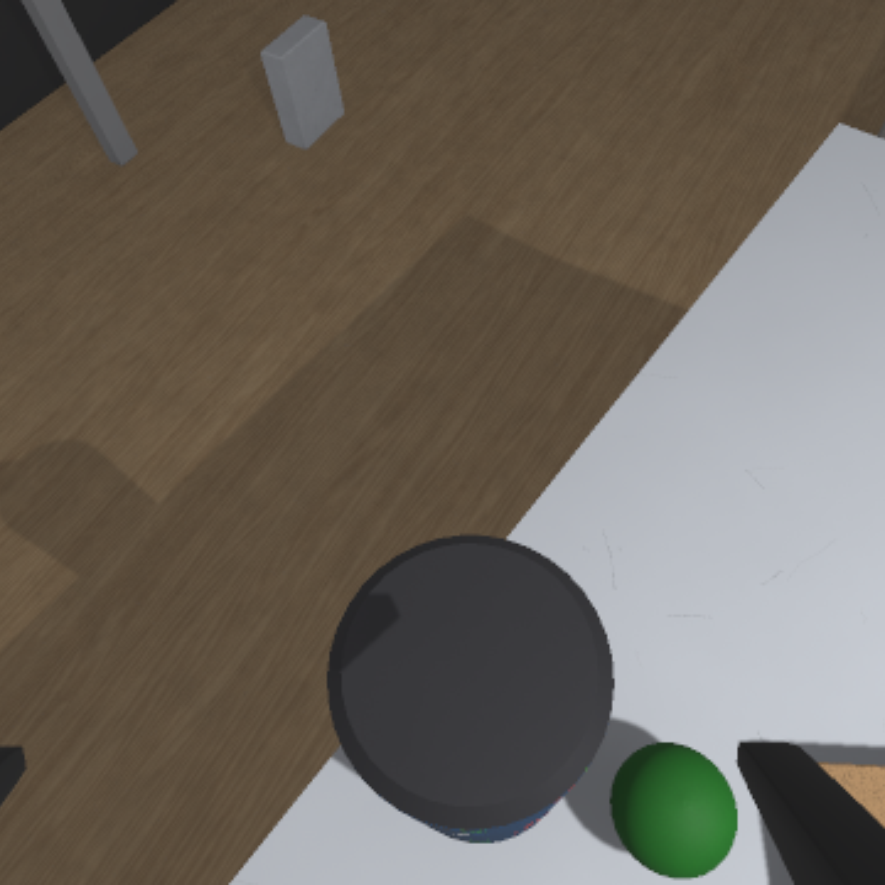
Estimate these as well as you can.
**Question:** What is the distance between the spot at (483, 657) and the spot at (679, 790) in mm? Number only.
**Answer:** 103

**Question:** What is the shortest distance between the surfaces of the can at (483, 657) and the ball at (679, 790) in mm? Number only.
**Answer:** 14

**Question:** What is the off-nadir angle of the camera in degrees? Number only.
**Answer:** 31

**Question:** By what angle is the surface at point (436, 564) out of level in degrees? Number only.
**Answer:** 1

